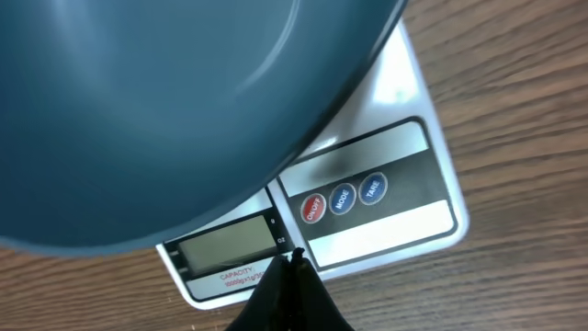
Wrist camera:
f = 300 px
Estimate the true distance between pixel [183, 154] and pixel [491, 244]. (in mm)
148 mm

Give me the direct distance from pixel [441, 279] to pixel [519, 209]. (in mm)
49 mm

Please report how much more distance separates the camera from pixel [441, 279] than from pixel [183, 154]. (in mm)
25 mm

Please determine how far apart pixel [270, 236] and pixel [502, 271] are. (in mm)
113 mm

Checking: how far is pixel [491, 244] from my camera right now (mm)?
141 mm

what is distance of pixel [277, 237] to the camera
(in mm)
145 mm

